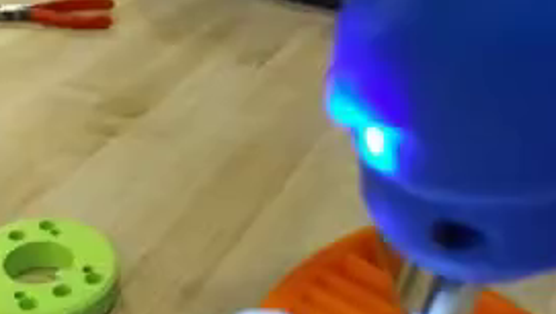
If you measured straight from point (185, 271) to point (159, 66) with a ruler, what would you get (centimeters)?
Looks like 29.2cm.
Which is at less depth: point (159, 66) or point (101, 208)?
point (101, 208)
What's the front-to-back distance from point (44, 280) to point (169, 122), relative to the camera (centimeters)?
18.0cm, approximately.
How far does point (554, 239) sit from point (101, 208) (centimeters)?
It's about 41.9cm.
